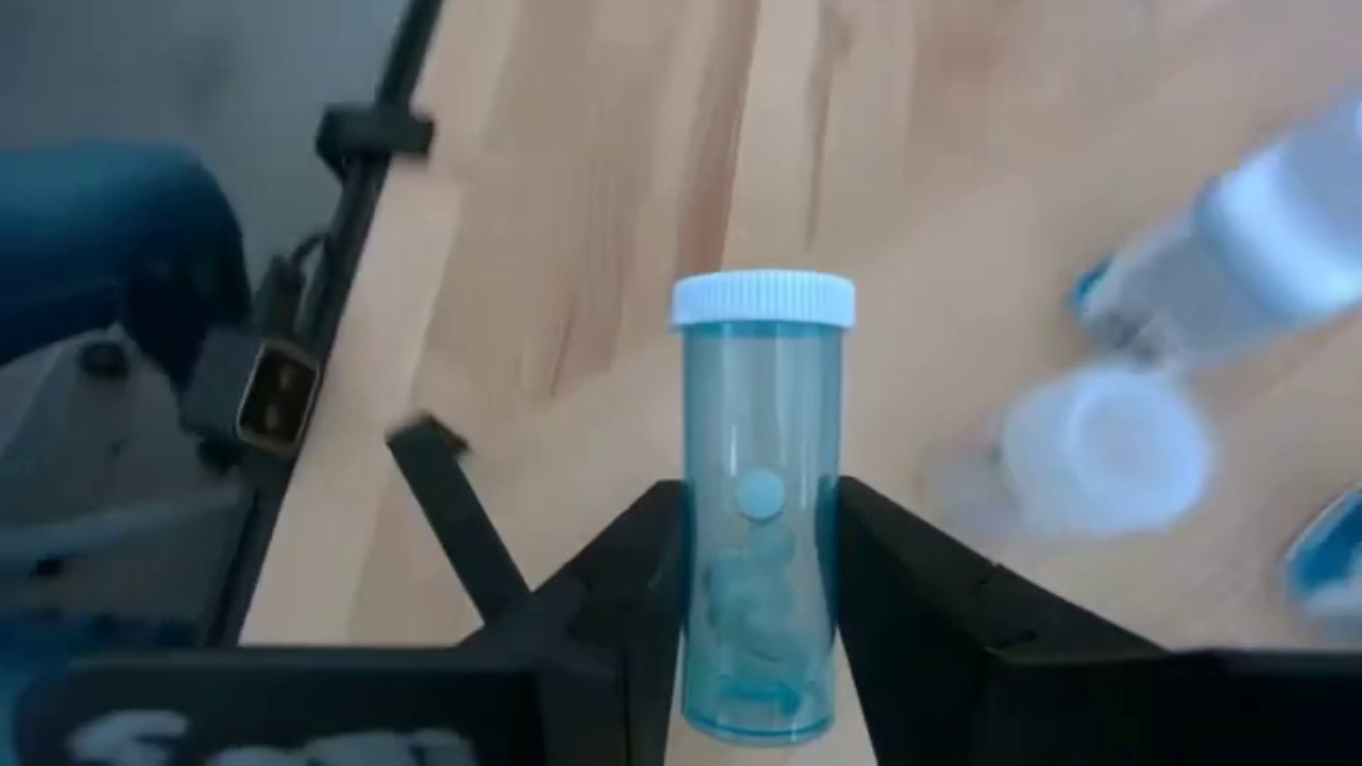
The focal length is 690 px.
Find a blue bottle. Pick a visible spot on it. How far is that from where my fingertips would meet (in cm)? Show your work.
Where the fingertips would meet: at (749, 503), depth ≈ 10.9 cm
Blue bottle: at (762, 320), depth ≈ 9.0 cm
Ahead = object depth - fingertip depth = 9.0 - 10.9 = -1.9 cm
Right of the fingertips ≈ 0.0 cm
Down from the fingertips ≈ -2.7 cm
Straight-line distance = √(ahead² + right² + down²) = √((-1.9)² + 0.0² + (-2.7)²) = 3.3 cm
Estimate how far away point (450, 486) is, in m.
0.143
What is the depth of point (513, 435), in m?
0.180
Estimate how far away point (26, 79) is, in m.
1.163
